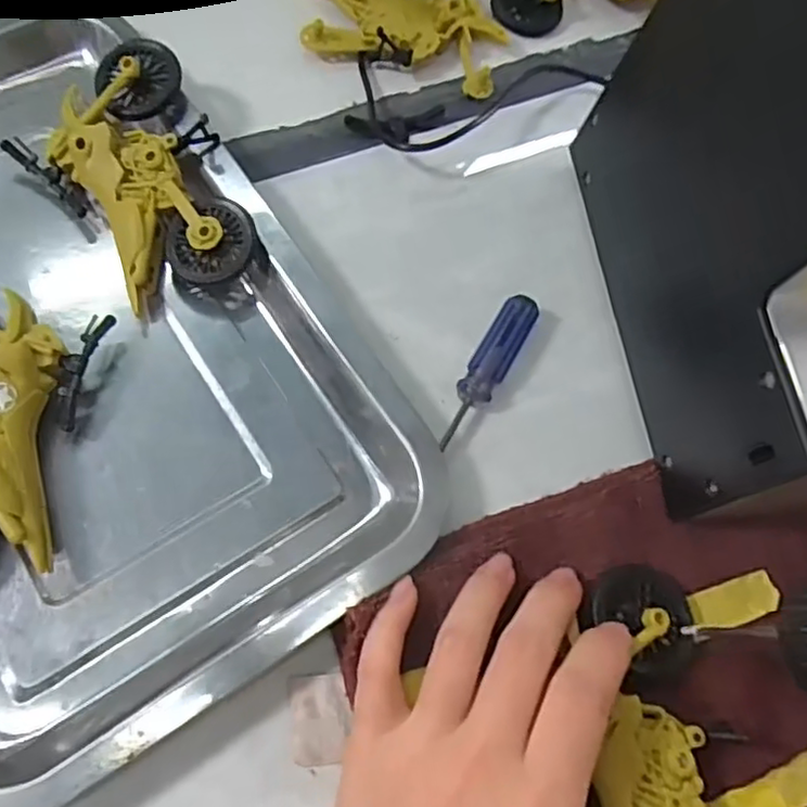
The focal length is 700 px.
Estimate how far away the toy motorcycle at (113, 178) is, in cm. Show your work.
Endpoints: (73, 89), (227, 284)
Physical size ≈ 10.7 cm
Apparent size = √((227 - 73)² + (284 - 89)²) = 248 px
Distance from the camera = focal length · physical size / apparent size = 700 · 10.7 / 248 = 30.2 cm
